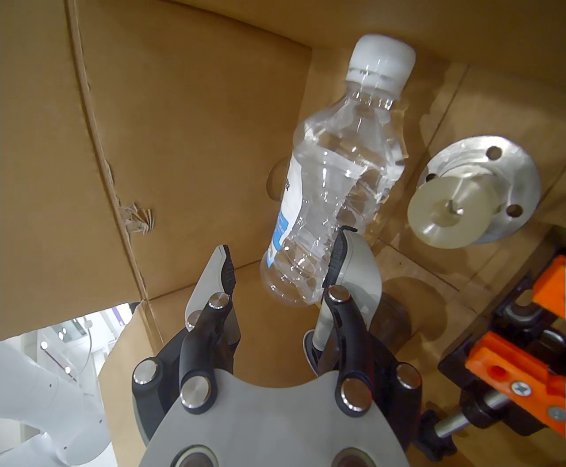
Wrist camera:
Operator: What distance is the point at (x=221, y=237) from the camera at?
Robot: about 24.0 centimeters
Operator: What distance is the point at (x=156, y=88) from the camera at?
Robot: about 14.3 centimeters
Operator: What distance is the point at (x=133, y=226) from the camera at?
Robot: about 18.5 centimeters
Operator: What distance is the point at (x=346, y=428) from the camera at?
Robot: about 5.7 centimeters
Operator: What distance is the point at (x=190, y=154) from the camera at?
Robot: about 18.0 centimeters
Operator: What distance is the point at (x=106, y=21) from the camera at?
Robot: about 11.2 centimeters
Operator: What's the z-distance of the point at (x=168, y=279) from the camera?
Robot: about 22.7 centimeters
